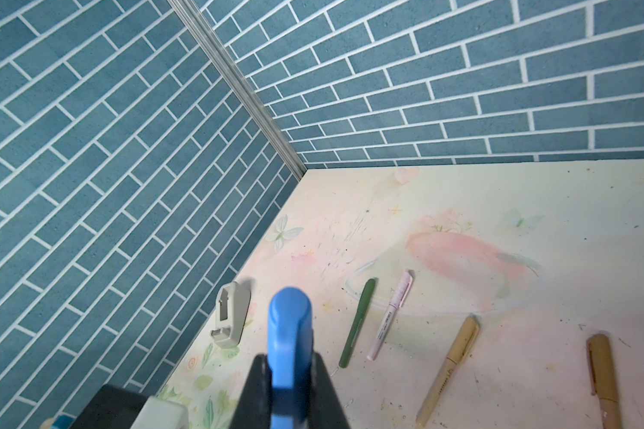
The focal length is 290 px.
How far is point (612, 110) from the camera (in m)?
0.374
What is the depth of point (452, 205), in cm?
50.8
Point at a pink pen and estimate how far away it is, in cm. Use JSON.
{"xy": [391, 314], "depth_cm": 44.1}
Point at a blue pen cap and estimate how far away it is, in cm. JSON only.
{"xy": [289, 330], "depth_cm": 7.7}
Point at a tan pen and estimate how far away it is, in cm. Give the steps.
Location: (447, 370)
Edges: (420, 426), (477, 316)
Span in pixels = sqrt((477 - 420)^2 + (426 - 316)^2) = 124 px
Real span ≈ 14.5 cm
Distance from the camera = focal length * real span / span in pixels = 290 * 14.5 / 124 = 33.9 cm
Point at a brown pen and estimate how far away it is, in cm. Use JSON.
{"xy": [605, 388], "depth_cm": 27.4}
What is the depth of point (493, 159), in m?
0.522
